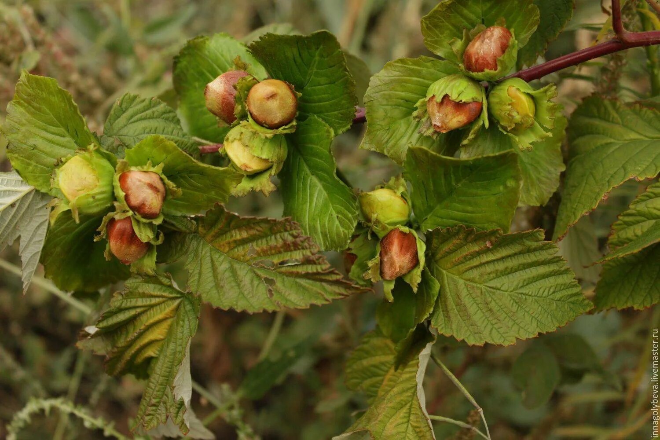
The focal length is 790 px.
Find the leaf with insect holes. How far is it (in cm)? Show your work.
Pixel: (258, 265)
Edges: (188, 248), (361, 290)
Size in pixels = √((361 − 188)² + (290 − 248)²) = 178 px
True size ≈ 6.4 cm
Distance = focal length × true size / size in pixels = 790 × 6.4 / 178 = 28.4 cm
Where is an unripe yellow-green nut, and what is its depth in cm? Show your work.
Pixel: (86, 183)
Edges: (74, 155), (100, 212)
Size in pixels = √((100 − 74)² + (212 − 155)²) = 63 px
True size ≈ 2.1 cm
Distance = focal length × true size / size in pixels = 790 × 2.1 / 63 = 26.3 cm
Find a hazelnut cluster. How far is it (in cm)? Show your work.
Pixel: (483, 103)
Edges: (430, 86), (554, 104)
Size in pixels = √((554 − 430)² + (104 − 86)²) = 125 px
True size ≈ 4.3 cm
Distance = focal length × true size / size in pixels = 790 × 4.3 / 125 = 27.2 cm
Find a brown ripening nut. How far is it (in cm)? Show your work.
Pixel: (451, 113)
Edges: (428, 113), (480, 113)
Size in pixels = 480 − 428 = 52 px
True size ≈ 1.8 cm
Distance = focal length × true size / size in pixels = 790 × 1.8 / 52 = 27.3 cm
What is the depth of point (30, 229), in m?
0.293
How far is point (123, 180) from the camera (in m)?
0.268
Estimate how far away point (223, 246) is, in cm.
29.2
